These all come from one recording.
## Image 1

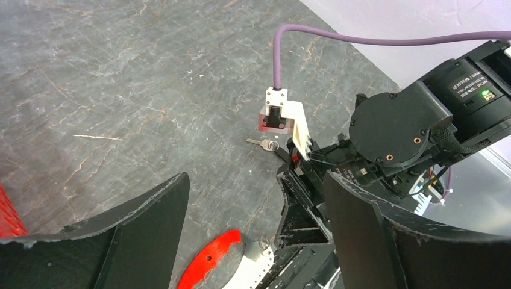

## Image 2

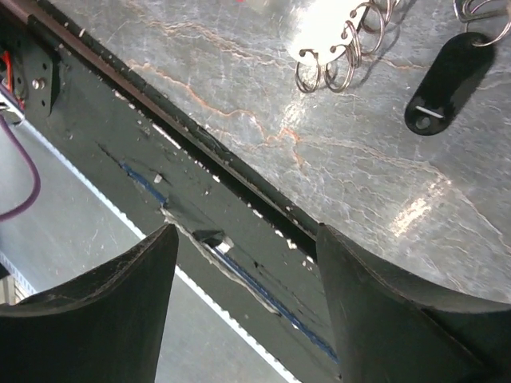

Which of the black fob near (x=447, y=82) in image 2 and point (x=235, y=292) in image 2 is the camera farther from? point (x=235, y=292) in image 2
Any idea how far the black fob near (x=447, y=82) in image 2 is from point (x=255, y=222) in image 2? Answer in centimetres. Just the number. 15.3
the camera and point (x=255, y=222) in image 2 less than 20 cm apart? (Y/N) N
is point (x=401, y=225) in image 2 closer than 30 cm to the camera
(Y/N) Y
